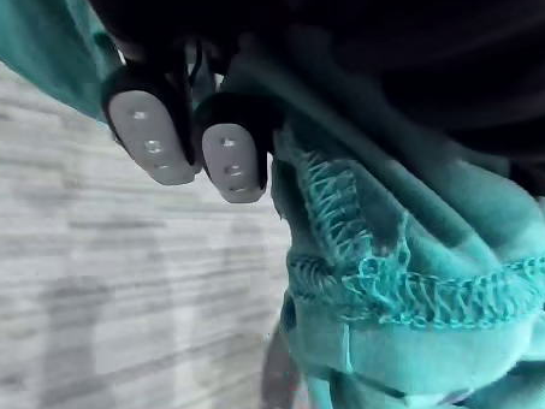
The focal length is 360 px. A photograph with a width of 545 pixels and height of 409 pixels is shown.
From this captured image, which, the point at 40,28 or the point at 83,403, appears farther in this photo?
the point at 83,403

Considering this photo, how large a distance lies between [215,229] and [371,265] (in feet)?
2.506

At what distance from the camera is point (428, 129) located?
0.072 m

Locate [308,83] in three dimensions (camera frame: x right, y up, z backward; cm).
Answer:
(0.9, 2.8, -8.5)

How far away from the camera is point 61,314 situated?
1.974 feet

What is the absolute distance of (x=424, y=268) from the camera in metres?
0.072

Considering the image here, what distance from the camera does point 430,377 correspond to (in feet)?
0.237

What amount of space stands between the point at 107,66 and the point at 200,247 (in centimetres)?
68.8

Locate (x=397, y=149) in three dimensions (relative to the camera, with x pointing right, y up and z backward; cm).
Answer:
(2.8, 1.2, -8.0)

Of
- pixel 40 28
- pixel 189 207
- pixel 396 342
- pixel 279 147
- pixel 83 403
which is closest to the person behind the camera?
pixel 396 342

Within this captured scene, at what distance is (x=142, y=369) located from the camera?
26.28 inches

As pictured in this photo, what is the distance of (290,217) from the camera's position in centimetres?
9.6

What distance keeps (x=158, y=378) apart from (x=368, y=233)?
715 millimetres

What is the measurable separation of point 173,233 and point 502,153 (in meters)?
0.731

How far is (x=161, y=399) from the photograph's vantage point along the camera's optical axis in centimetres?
68.0

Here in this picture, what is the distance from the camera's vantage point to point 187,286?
75.1cm

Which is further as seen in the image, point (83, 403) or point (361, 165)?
point (83, 403)

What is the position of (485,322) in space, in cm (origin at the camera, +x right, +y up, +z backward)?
(4.3, -2.4, -6.9)

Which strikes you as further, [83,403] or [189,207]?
[189,207]

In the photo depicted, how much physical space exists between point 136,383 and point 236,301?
24.5cm

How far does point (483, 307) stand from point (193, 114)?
82mm

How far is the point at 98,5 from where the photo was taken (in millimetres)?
79

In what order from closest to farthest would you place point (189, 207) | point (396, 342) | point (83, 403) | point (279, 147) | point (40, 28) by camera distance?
point (396, 342), point (279, 147), point (40, 28), point (83, 403), point (189, 207)
